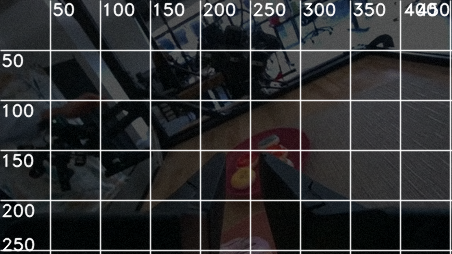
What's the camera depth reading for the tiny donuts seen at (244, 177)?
42.3 centimeters.

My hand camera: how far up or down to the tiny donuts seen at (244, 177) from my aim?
Down by 17.9 centimeters.

